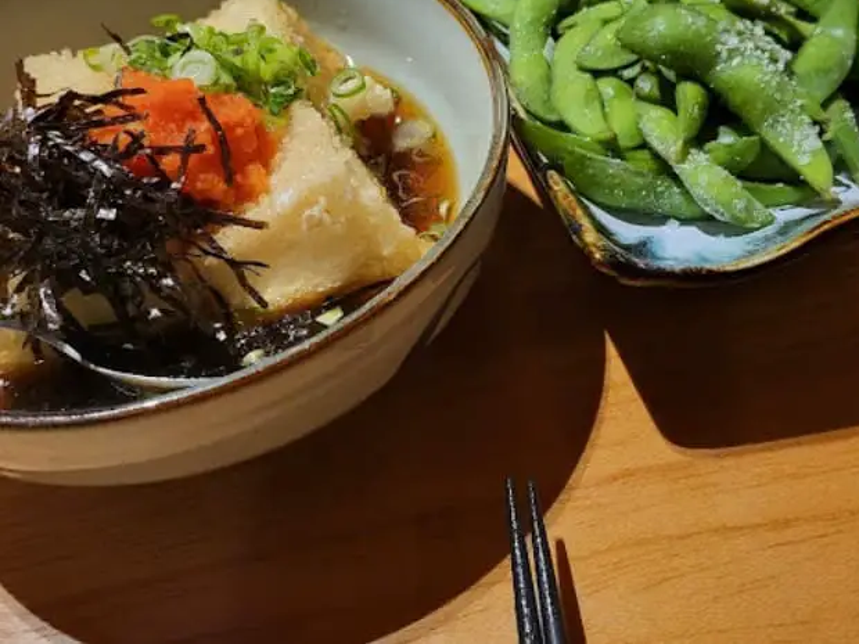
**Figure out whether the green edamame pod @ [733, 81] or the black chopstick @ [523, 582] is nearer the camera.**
black chopstick

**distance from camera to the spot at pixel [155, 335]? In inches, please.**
15.7

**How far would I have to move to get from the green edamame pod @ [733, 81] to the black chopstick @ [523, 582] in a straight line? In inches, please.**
6.1

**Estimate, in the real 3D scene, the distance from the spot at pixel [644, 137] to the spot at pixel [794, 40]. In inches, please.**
2.4

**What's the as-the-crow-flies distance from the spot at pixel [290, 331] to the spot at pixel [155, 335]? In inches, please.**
1.3

